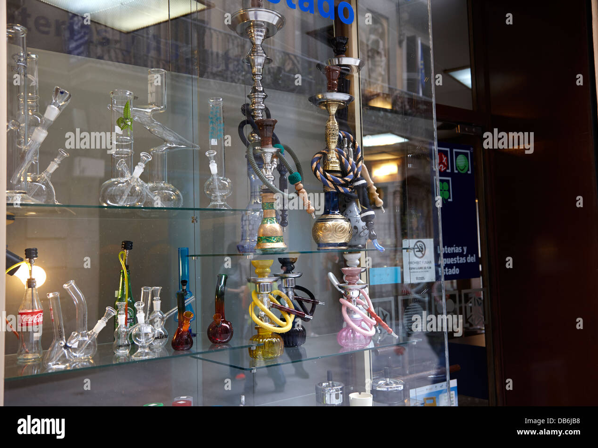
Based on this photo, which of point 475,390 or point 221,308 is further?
point 475,390

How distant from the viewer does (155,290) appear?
5.78 ft

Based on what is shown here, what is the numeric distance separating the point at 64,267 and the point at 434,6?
9.53 ft

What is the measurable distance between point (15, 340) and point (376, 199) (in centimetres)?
151

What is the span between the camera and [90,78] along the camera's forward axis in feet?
6.02

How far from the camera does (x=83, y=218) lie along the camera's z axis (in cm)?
175

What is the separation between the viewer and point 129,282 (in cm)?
179

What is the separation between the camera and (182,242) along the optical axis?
6.58ft

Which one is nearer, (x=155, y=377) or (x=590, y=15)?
(x=155, y=377)

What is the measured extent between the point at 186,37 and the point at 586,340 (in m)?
2.86

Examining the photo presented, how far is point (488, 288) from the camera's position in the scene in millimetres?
3379

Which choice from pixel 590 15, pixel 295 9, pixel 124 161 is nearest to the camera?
pixel 124 161

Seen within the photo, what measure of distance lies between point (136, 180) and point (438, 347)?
1.45 meters

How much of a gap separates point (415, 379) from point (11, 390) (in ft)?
5.27

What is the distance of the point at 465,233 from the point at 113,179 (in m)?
2.45

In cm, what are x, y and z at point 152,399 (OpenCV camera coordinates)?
(-56, 67, 189)

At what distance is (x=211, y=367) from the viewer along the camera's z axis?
78.1 inches

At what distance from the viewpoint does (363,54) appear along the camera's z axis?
2428 mm

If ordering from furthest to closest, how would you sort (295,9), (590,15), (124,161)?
(590,15) → (295,9) → (124,161)

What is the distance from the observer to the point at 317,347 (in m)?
2.01

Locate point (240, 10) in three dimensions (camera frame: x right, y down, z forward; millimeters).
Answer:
(-229, -843, 1948)

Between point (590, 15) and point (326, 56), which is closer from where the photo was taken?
point (326, 56)

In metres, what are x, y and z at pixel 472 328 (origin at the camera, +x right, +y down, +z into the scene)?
(1.18, 0.71, 3.36)
